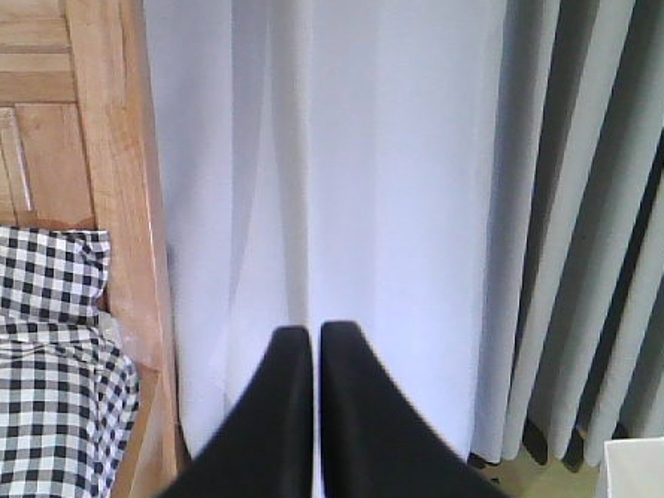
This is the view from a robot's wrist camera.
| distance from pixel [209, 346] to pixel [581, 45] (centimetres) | 61.3 |
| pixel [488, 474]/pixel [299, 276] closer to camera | pixel [299, 276] |
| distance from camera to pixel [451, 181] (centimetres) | 89.9 |
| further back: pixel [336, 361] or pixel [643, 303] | pixel [643, 303] |
